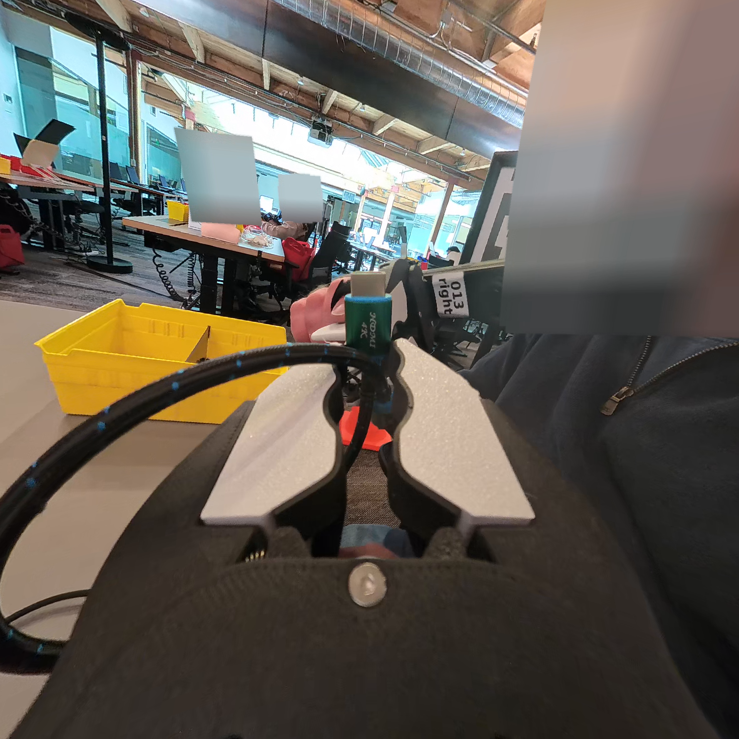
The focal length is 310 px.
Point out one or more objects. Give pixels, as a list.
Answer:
- yellow divided bin (160, 360)
- braided black HDMI cable (100, 420)

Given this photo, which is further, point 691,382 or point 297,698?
point 691,382

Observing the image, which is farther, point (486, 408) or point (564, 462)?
point (564, 462)

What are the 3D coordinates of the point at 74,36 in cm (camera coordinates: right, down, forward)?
(-448.0, -506.5, 471.4)

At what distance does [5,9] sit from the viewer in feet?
14.35

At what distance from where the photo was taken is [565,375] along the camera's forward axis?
0.33m

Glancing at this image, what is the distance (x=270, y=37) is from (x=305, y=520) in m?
4.67

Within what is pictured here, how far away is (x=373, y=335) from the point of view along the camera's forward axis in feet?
0.41

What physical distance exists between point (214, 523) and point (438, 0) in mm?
4782

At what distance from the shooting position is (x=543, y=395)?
337mm

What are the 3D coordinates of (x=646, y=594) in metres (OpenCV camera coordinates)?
(0.178, 0.145, 0.199)

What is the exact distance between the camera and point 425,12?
3.14 meters

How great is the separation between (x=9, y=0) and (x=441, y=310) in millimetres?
8217

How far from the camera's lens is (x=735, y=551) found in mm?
174

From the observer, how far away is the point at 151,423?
0.43 m

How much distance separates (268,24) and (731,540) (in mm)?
4717

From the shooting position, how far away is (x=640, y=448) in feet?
0.78

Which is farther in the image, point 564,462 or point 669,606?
point 564,462
